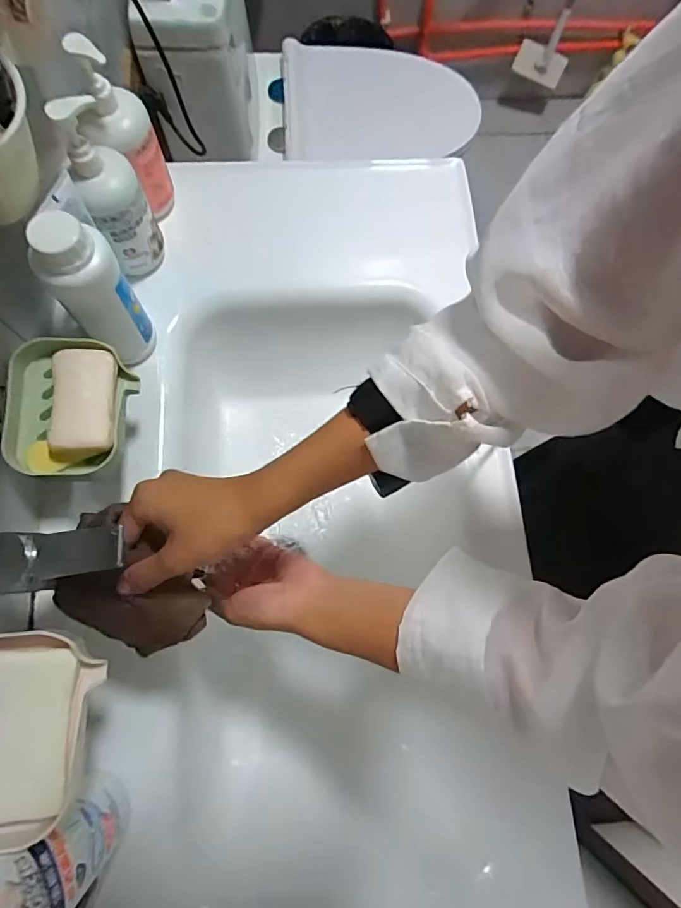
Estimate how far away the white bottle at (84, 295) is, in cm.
47.6
